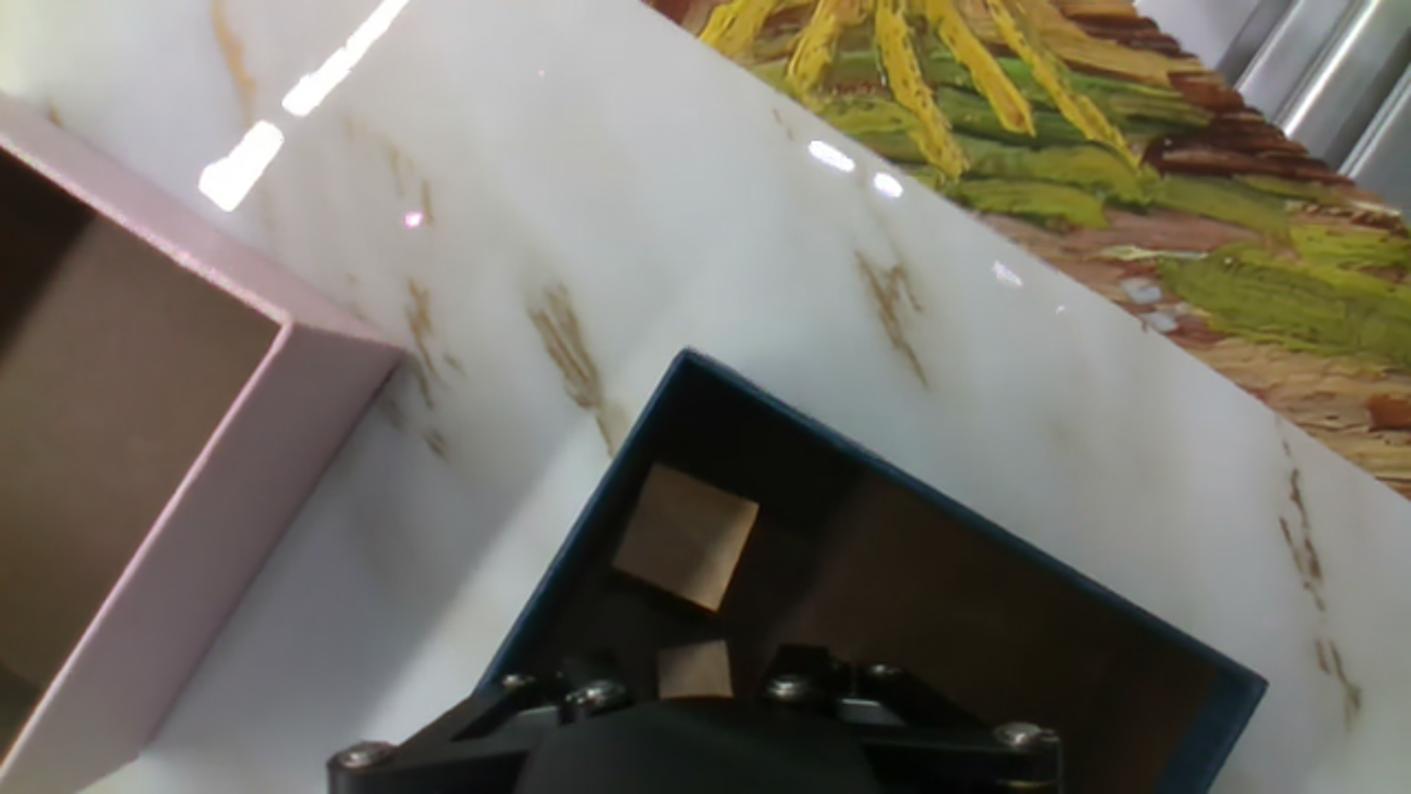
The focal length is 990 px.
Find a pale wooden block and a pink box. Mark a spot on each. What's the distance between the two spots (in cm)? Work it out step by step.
Pale wooden block: pixel (693, 521), depth ≈ 26.1 cm
Pink box: pixel (192, 376), depth ≈ 29.5 cm
Difference across the image ≈ 15.3 cm
Depth difference = 29.5 - 26.1 = 3.4 cm
Straight-line distance = √(difference across the image² + depth difference²) = √(15.3² + 3.4²) = 15.7 cm
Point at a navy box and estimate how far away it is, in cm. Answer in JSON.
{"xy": [885, 576], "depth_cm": 28.7}
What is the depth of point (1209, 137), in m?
0.293
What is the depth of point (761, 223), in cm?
29.5
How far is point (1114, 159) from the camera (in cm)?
29.3
